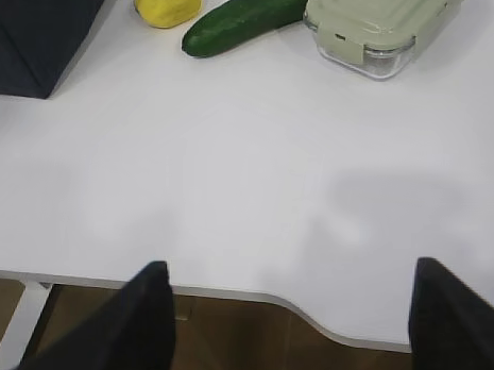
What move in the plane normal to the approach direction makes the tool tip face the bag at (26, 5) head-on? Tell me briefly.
Shift 0.217 m to the left and 0.027 m up.
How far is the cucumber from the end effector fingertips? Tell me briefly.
Roughly 0.421 m.
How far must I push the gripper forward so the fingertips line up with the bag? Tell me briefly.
That'd be 0.379 m.
